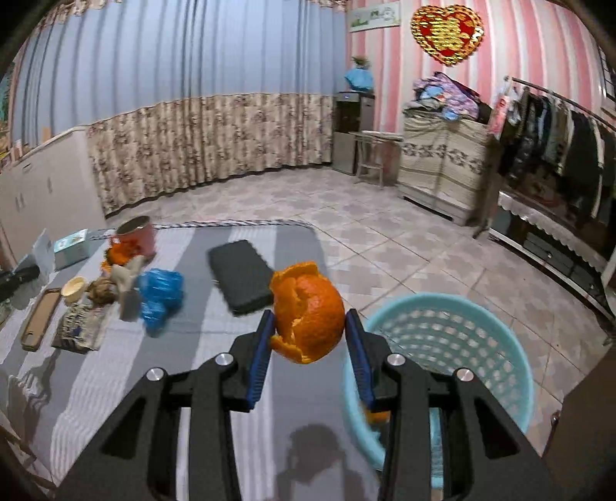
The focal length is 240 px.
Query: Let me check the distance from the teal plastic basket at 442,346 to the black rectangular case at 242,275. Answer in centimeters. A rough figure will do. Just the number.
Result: 33
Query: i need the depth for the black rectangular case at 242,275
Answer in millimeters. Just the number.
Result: 332
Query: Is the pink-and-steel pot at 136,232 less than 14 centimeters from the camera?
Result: no
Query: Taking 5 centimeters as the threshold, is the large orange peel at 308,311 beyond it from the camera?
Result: yes
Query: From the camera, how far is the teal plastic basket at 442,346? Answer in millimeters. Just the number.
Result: 311
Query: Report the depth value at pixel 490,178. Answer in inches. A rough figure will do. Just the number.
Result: 59
